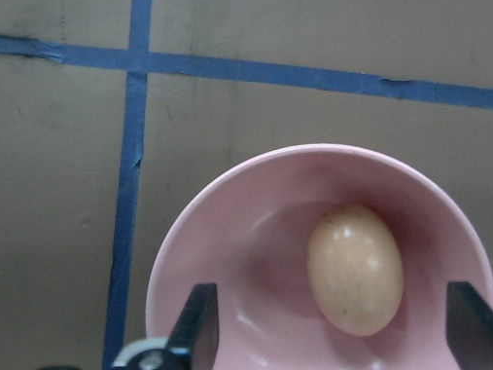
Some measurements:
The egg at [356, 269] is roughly 4.2 cm across.
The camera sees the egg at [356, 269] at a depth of 19.2 cm.
